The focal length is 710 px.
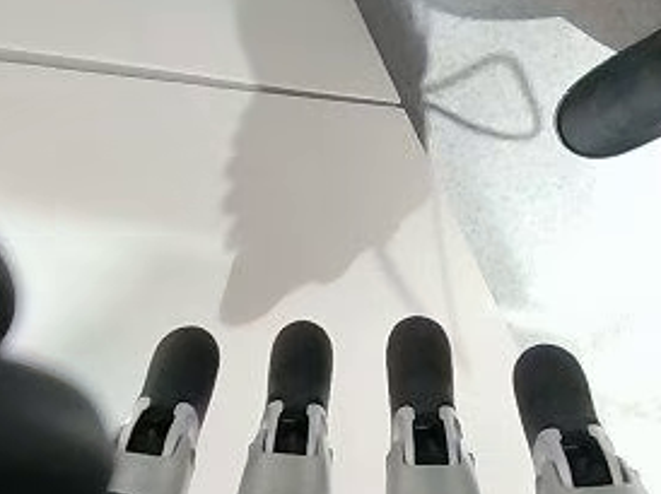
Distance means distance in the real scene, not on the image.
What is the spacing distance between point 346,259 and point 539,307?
0.285 m

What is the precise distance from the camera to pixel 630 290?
512 millimetres

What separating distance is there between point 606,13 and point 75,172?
1.426ft

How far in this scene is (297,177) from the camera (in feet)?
0.938

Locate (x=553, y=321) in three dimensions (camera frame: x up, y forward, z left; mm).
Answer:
(-56, 530, -164)

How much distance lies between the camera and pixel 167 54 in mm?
235

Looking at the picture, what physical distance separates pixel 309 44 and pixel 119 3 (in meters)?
0.155

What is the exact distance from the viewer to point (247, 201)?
0.790ft

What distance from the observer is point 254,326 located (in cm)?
20.9

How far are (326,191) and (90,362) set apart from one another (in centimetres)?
17.4

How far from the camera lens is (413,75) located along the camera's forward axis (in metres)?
0.546

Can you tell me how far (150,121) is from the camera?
210mm

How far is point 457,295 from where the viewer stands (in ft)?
1.344

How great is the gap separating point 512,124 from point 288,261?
329 mm

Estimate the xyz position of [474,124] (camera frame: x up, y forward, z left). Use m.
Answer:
(0.085, 0.536, -0.102)

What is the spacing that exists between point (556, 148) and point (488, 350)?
0.175 meters

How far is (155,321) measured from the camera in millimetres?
171

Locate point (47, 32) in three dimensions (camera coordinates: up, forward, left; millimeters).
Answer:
(52, 184, 69)
